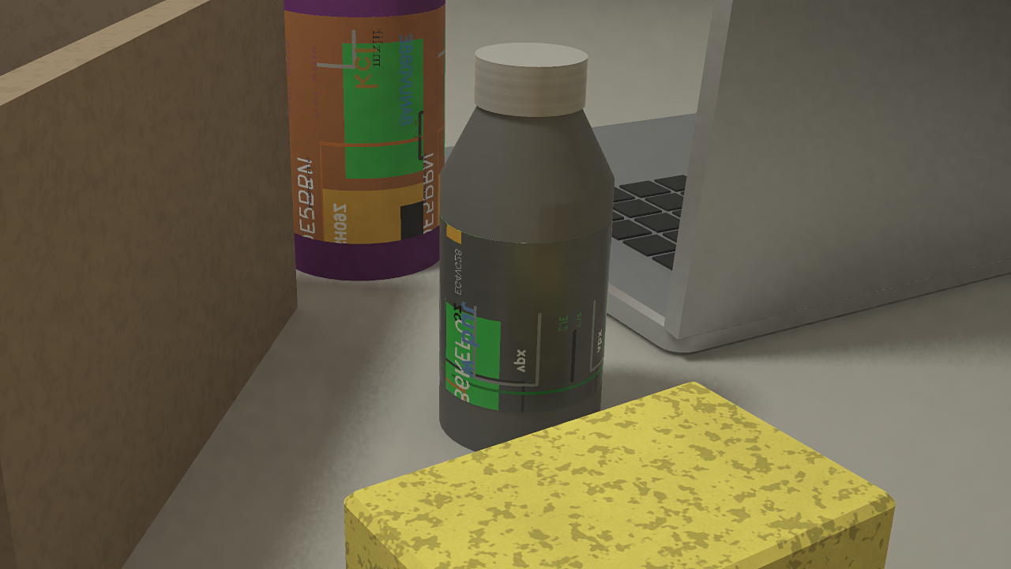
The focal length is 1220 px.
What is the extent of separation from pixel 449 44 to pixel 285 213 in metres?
0.470

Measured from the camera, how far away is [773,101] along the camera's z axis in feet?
1.220

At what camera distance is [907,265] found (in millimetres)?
443

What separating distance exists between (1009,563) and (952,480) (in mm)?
38

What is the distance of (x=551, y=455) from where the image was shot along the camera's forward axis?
0.909 ft

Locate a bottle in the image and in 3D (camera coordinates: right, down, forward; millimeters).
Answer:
(523,250), at (5, -9, 318)

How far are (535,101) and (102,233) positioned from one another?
11.2 cm

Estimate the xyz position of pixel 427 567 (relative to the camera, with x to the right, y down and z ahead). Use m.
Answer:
(-0.015, 0.055, 0.237)

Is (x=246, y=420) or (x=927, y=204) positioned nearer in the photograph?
(x=246, y=420)

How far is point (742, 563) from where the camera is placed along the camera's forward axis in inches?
9.51

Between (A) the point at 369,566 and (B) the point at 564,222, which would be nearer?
(A) the point at 369,566

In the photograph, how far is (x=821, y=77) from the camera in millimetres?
377

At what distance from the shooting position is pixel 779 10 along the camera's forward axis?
0.357 meters

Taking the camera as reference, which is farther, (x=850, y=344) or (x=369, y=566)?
(x=850, y=344)

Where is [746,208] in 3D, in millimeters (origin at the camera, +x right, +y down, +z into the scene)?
(76, -24, 387)

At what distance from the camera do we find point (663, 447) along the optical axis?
28.2 centimetres

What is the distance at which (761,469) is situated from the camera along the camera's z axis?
10.78 inches

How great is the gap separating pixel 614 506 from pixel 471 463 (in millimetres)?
35
